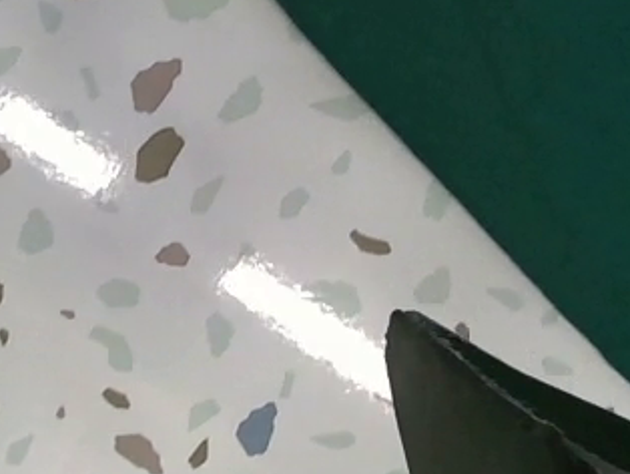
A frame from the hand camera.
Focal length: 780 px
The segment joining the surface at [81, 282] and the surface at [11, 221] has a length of 3.1 centimeters.
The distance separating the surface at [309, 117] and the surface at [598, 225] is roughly 9.7 centimeters.
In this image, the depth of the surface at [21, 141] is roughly 24.7 centimeters.
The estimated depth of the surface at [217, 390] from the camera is 27.4 centimeters.
